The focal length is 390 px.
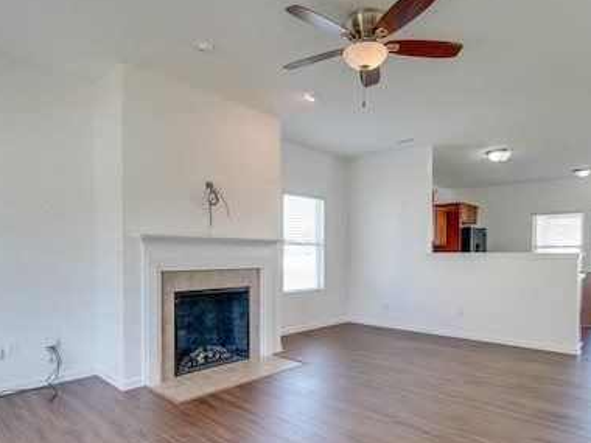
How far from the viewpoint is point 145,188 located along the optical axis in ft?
11.6

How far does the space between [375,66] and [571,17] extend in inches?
52.5

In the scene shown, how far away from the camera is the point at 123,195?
3410 mm

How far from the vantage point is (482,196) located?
368 inches

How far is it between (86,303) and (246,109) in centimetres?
259

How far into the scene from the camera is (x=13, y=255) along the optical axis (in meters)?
3.25

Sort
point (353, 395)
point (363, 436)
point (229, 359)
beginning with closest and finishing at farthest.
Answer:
point (363, 436) < point (353, 395) < point (229, 359)

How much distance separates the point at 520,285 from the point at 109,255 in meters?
4.86

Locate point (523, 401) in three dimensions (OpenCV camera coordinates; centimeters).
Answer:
(182, 145, 302)

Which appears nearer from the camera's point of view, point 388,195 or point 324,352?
point 324,352

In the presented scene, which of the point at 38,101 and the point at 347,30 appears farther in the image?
the point at 38,101

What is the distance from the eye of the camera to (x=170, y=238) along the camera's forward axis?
352cm

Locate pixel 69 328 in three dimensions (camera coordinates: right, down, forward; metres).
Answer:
(-2.08, 1.00, 3.48)

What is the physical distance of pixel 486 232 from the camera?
8.32m

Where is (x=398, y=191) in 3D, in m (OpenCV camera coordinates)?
(1.57, -0.41, 6.11)

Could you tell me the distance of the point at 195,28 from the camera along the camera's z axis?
9.74 feet

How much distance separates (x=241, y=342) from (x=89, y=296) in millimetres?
1608

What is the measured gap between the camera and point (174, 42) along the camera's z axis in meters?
3.16

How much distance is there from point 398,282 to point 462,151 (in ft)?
7.40

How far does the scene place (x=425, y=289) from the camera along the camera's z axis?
5.78 m

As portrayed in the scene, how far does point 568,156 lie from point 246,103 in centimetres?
535

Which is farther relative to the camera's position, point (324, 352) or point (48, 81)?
point (324, 352)

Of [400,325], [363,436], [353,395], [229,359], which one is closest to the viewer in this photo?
[363,436]
